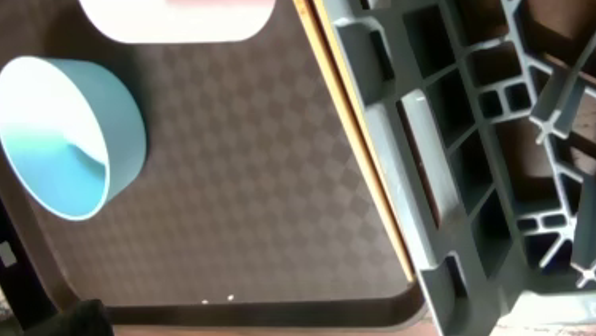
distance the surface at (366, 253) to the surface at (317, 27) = 14 cm
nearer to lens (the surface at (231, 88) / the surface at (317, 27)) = The surface at (317, 27)
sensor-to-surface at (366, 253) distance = 32 cm
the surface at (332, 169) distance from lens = 32 cm
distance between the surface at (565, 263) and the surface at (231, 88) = 22 cm
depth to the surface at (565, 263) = 25 cm
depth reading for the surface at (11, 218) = 52 cm
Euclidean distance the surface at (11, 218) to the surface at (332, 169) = 36 cm
